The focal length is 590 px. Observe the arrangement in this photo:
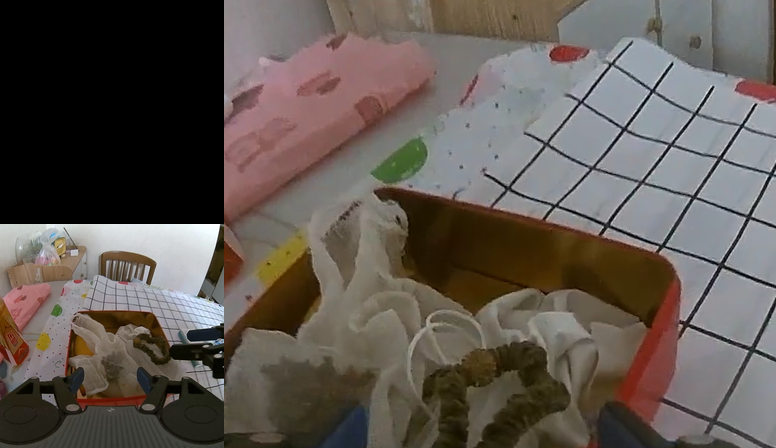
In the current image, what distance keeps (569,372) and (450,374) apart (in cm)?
4.9

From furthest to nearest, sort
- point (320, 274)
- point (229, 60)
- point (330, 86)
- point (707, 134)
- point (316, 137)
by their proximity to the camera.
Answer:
1. point (229, 60)
2. point (330, 86)
3. point (316, 137)
4. point (707, 134)
5. point (320, 274)

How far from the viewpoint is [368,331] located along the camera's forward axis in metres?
0.24

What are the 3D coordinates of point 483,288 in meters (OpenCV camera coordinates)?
(-0.009, 0.036, 0.337)

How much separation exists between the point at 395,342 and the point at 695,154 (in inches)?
10.32

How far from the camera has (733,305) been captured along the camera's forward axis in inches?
11.94

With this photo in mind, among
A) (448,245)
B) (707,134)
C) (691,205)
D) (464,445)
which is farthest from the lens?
(707,134)

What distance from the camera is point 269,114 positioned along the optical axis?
0.56 metres

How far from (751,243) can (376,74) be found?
0.36m

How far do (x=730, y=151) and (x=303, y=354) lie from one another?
1.031ft

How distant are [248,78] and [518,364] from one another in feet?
1.93

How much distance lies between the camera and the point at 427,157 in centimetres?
46.4

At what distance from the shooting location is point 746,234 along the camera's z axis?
34.1 cm

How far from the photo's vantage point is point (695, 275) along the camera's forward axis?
1.066ft

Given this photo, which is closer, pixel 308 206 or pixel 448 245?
pixel 448 245

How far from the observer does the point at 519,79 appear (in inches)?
20.42

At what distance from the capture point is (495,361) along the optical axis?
23.2cm

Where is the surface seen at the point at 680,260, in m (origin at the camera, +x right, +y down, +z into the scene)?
(0.104, 0.020, 0.335)

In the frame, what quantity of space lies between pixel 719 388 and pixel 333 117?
380 millimetres

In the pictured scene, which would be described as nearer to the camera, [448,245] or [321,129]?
[448,245]

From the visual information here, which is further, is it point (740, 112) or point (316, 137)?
point (316, 137)

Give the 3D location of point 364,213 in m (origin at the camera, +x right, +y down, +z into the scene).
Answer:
(-0.067, -0.006, 0.294)

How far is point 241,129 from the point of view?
55.4 cm
